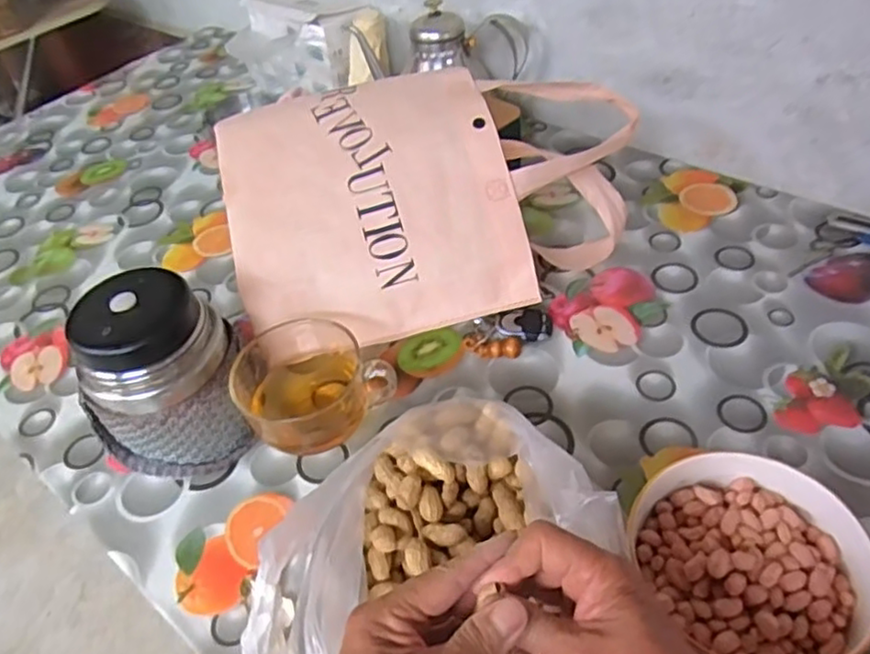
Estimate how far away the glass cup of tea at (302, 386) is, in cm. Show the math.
Opposite edges: (255, 432), (354, 336)
Actual span ≈ 11.8 cm
Span in pixels = sqrt((354 - 255)^2 + (432 - 336)^2) = 138 px
Focal length ≈ 660 px
Depth = focal length * actual span / span in pixels = 660 * 11.8 / 138 = 56.4 cm
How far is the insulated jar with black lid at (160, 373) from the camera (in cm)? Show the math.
Opposite edges: (160, 267), (160, 477)
Actual span ≈ 16.8 cm
Span in pixels = 477 - 267 = 210 px
Depth = focal length * actual span / span in pixels = 660 * 16.8 / 210 = 52.8 cm
